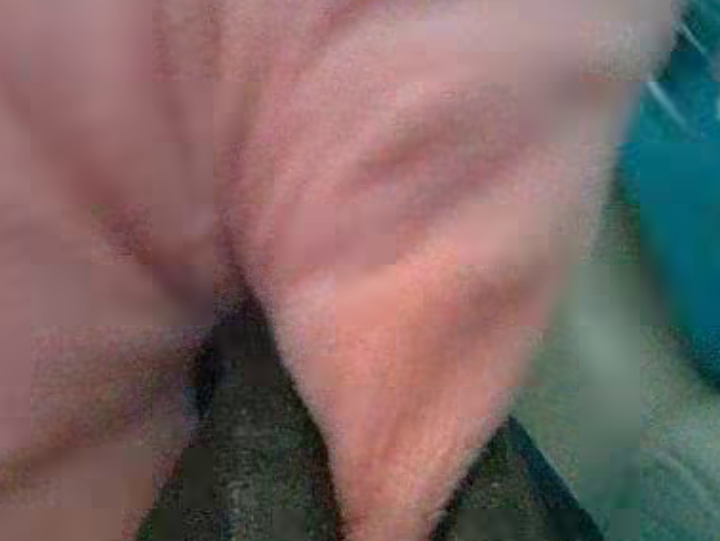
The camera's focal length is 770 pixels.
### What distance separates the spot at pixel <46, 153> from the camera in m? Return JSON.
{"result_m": 0.084}

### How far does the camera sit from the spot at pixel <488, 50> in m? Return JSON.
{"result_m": 0.070}

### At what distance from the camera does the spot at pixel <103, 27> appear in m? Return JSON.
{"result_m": 0.082}

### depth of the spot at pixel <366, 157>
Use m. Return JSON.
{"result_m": 0.068}

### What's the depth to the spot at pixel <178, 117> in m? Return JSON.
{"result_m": 0.082}

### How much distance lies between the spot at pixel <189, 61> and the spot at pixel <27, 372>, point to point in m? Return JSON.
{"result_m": 0.039}

